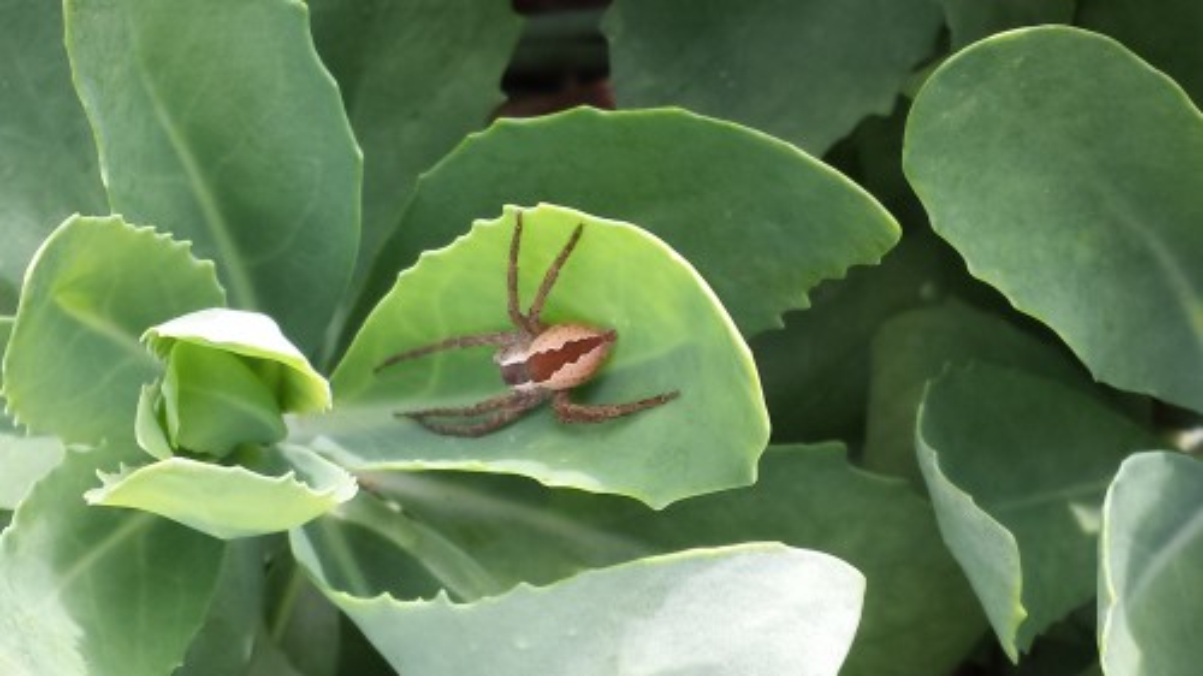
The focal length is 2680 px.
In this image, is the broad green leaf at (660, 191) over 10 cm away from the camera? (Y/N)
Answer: Y
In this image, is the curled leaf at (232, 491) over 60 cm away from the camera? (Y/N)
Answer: N
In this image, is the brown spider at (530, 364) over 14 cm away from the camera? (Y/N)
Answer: Y
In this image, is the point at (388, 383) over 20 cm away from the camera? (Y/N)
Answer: Y
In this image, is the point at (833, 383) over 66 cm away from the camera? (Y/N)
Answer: N
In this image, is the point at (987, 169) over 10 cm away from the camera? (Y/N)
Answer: Y
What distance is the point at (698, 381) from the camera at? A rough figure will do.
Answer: Approx. 26 cm
